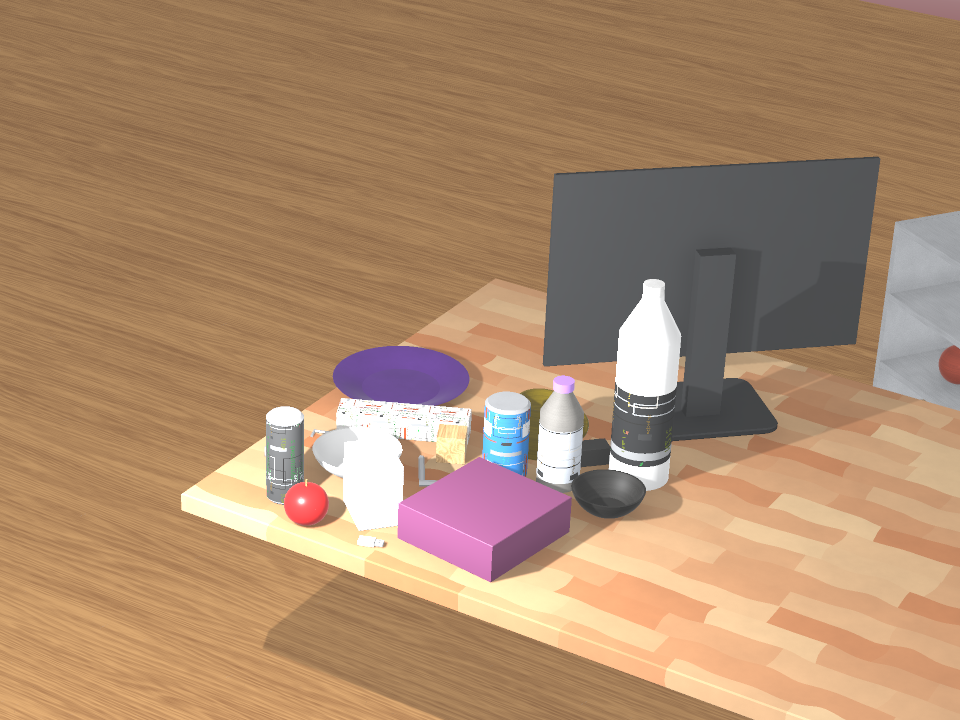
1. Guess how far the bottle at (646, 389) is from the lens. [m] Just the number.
3.1
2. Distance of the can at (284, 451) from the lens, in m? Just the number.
3.1
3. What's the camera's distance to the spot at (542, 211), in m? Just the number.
5.7
